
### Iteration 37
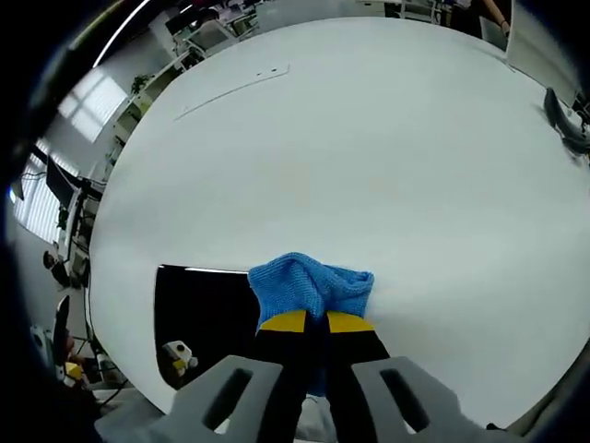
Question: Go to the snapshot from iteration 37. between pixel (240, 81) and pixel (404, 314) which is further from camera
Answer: pixel (240, 81)

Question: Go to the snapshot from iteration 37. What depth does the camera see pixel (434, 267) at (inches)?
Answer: 4.8 inches


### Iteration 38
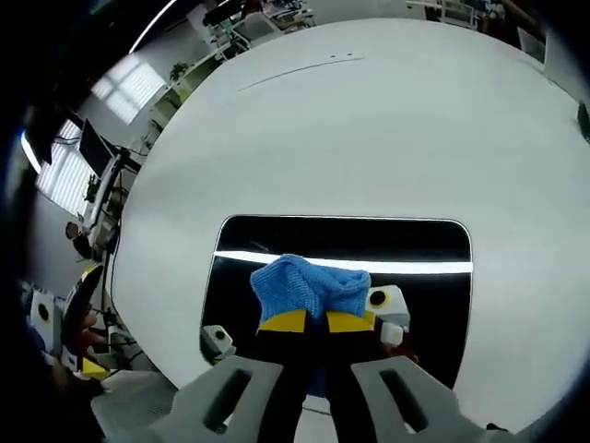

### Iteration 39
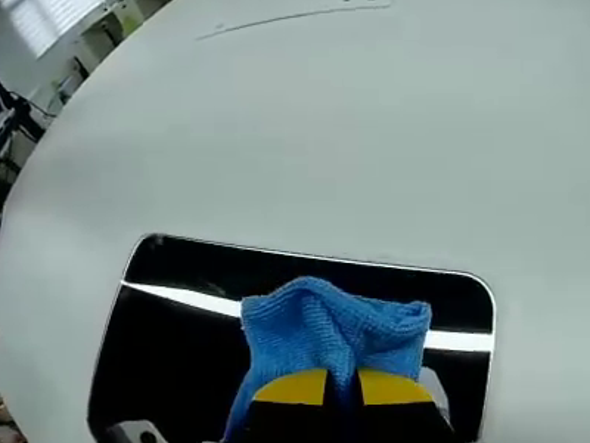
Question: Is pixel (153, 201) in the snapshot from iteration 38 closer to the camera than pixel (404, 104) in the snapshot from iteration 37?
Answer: no


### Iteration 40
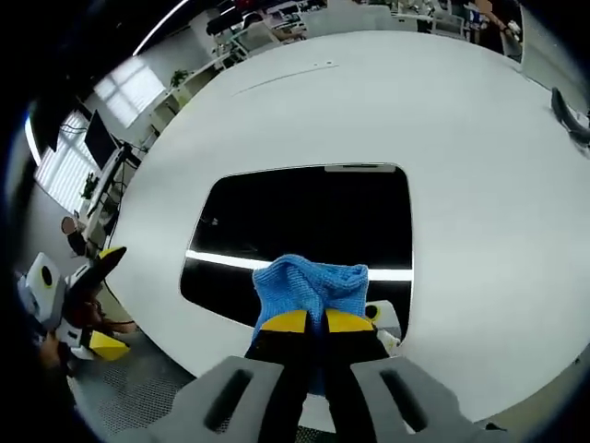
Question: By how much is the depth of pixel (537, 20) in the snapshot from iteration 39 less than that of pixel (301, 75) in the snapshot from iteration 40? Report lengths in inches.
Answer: 4.5 inches


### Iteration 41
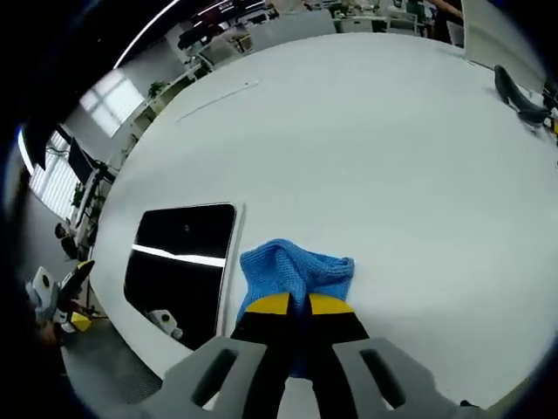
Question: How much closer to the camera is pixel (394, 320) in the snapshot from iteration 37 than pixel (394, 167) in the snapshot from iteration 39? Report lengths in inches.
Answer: 2.4 inches


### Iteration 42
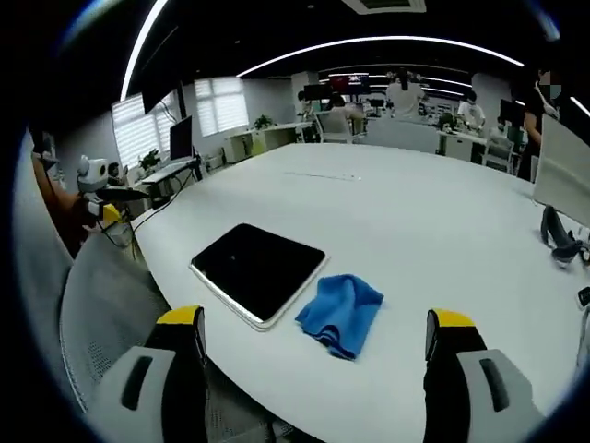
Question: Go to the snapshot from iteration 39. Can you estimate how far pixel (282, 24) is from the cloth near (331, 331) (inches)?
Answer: 15.1 inches

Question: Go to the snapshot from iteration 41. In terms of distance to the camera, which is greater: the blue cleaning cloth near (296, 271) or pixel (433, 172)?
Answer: pixel (433, 172)

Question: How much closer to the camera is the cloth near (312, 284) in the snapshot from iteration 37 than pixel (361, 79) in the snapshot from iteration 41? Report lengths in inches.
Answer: 5.4 inches

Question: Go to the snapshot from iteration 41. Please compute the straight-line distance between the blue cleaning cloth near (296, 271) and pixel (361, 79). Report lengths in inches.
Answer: 12.8 inches

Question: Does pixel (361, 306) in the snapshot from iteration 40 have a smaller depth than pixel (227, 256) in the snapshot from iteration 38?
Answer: yes

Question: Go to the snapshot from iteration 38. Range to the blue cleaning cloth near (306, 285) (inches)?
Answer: 4.1 inches

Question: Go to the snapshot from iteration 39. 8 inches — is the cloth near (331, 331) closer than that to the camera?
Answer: yes

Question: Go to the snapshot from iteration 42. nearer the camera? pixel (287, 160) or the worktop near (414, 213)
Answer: the worktop near (414, 213)

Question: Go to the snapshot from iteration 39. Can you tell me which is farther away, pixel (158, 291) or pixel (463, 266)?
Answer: pixel (158, 291)

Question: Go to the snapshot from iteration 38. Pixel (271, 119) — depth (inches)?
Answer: 9.8 inches

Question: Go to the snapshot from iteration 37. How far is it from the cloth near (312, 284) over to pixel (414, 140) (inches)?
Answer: 6.7 inches

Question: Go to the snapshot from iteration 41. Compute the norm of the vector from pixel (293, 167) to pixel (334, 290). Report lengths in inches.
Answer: 5.0 inches

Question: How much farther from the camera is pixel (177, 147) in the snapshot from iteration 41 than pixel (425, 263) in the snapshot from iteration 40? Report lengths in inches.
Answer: 7.9 inches

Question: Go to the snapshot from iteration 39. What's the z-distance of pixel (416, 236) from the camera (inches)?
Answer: 6.0 inches

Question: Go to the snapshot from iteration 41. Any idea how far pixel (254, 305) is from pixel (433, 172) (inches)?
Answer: 7.4 inches

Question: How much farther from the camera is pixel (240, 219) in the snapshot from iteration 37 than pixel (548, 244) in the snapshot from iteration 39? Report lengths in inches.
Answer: 2.1 inches

